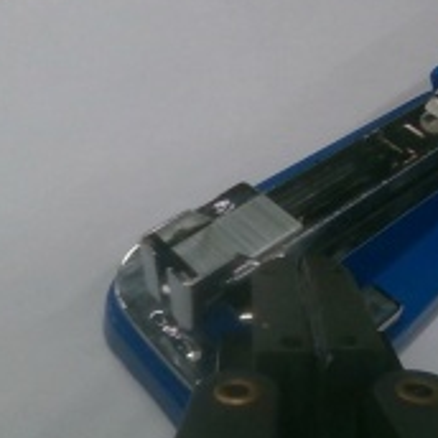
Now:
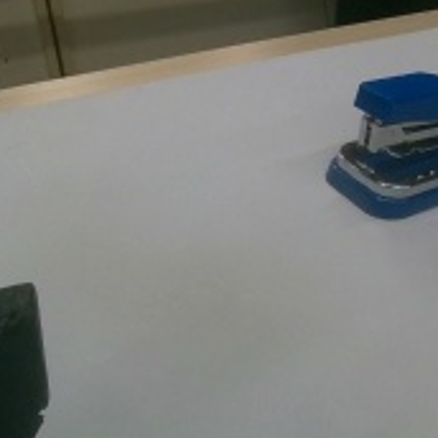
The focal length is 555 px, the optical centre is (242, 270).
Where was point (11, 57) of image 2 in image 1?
out of view
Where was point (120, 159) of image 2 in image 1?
out of view
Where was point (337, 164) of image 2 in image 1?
[118, 308]
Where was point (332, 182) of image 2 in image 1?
[113, 343]
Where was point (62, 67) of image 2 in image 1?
out of view
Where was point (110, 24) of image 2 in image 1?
out of view
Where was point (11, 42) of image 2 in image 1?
out of view
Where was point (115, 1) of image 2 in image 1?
out of view
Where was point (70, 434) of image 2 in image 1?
out of view
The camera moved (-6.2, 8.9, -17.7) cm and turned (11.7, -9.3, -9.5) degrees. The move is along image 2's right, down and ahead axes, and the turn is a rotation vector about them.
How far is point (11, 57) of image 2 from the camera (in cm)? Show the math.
Same point in image 1: out of view, so can't triangulate
Estimated depth ~ 134.7 cm
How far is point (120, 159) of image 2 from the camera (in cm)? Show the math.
Same point in image 1: out of view, so can't triangulate
Estimated depth ~ 32.5 cm
